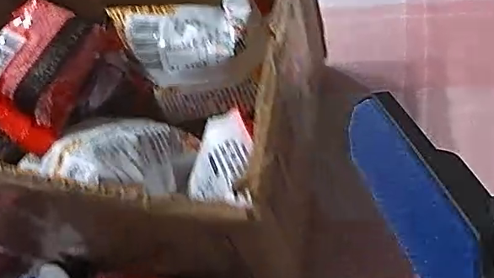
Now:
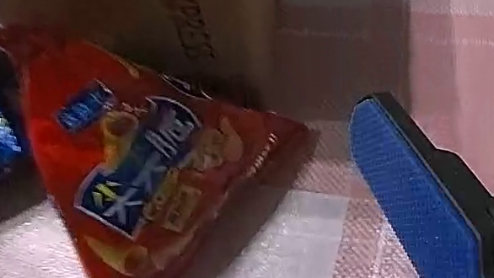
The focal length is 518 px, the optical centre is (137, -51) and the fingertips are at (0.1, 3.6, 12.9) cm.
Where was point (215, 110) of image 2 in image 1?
out of view
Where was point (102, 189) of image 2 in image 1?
out of view
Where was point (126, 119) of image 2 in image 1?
out of view
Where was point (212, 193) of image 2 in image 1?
out of view
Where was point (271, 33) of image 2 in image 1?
[302, 250]
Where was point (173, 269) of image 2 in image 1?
out of view
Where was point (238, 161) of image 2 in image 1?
out of view
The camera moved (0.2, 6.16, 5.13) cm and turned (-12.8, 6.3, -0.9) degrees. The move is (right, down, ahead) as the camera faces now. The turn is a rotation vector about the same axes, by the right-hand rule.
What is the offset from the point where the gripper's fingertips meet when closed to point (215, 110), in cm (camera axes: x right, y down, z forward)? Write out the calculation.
In image 1: out of view, so can't triangulate
Estimated depth ≈ 15.0 cm
Right of the camera ≈ 2.3 cm
Down from the camera ≈ 4.9 cm
Offset = (right, down, depth) - fingertips = (2.3, 4.9, 15.0) - (0.1, 3.6, 12.9) = (2.2, 1.3, 2.1) cm
Between the fingers? no
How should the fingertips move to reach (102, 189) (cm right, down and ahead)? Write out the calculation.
In image 1: out of view, so can't triangulate
Estimated depth ≈ 13.4 cm
Right of the camera ≈ -1.0 cm
Down from the camera ≈ 6.7 cm
Offset = (right, down, depth) - fingertips = (-1.0, 6.7, 13.4) - (0.1, 3.6, 12.9) = (-1.1, 3.1, 0.5) cm
Between the fingers? no
